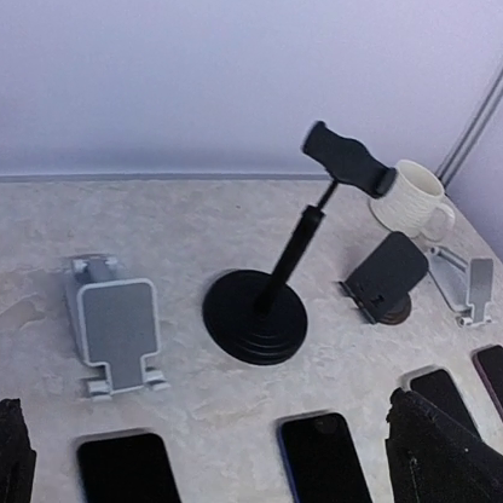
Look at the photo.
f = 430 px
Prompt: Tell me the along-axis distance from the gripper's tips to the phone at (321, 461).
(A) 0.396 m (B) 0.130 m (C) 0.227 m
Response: (B) 0.130 m

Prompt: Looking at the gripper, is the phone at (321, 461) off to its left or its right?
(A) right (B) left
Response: (A) right

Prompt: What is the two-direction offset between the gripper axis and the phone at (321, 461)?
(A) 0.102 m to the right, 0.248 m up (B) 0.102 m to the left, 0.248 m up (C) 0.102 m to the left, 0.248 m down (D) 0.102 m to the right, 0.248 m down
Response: (D) 0.102 m to the right, 0.248 m down

